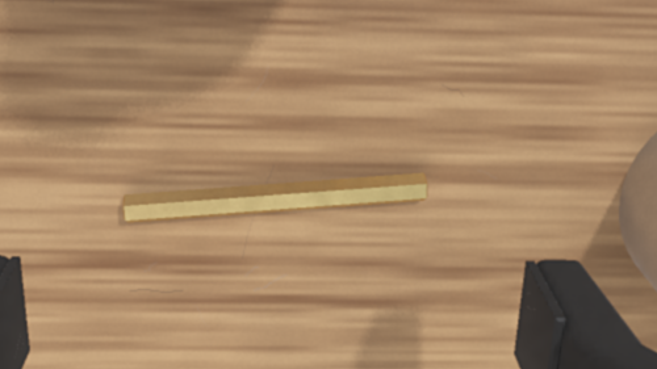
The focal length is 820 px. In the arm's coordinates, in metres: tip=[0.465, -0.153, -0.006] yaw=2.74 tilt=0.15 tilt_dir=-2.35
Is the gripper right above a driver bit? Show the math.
Driver bit: pixel (275, 197)
Going straight down, the gripper lands at: (263, 207)
Gap right in the picture ≈ 0.003 m
Gap up in the picture ≈ 0.003 m
Picture right, in the arm's axes = (cos(yaw), sin(yaw)) = (cos(2.74), sin(2.74)) = (-0.920, 0.391)
Picture up, in the arm's axes = (-sin(yaw), cos(yaw)) = (-0.391, -0.920)
Move = gap right * picture right + gap up * picture up = 0.003 * (-0.920, 0.391) + 0.003 * (-0.391, -0.920) = (-0.004, -0.002) m
Target = tip + move = (0.465, -0.153) + (-0.004, -0.002) = (0.461, -0.155) m
Distance to move = sqrt((-0.004)^2 + (-0.002)^2) = 0.004 m
Lined up (within 0.02 m)? 0.004 < 0.02, so yes
